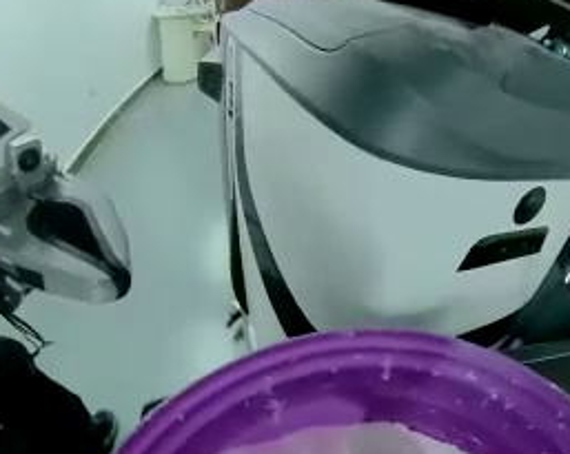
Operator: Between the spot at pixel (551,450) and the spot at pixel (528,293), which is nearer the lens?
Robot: spot at pixel (551,450)
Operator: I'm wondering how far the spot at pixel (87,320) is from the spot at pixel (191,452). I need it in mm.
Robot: 1651
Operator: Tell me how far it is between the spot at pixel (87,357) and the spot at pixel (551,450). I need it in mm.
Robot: 1598
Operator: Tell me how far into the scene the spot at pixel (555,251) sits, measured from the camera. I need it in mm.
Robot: 438
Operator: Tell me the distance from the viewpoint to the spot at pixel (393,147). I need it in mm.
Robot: 285
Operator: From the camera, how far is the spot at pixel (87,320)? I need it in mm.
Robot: 1459
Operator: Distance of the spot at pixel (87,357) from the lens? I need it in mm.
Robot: 1308
